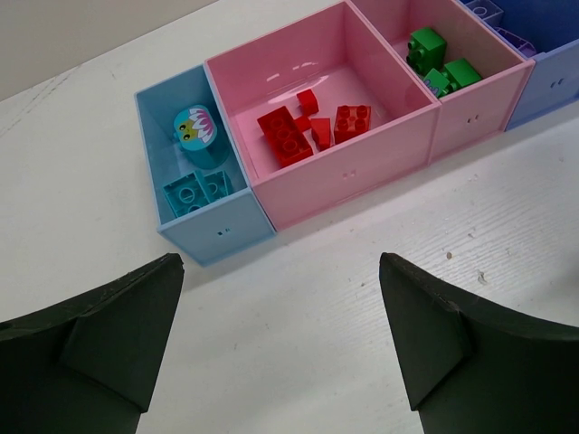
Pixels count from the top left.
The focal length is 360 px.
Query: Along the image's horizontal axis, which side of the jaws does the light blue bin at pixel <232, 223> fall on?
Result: left
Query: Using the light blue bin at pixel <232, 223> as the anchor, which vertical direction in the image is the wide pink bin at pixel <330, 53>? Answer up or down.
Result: up
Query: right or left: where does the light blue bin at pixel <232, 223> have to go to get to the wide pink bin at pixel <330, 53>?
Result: right
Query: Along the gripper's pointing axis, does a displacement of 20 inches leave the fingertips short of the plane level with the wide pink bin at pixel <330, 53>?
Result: no
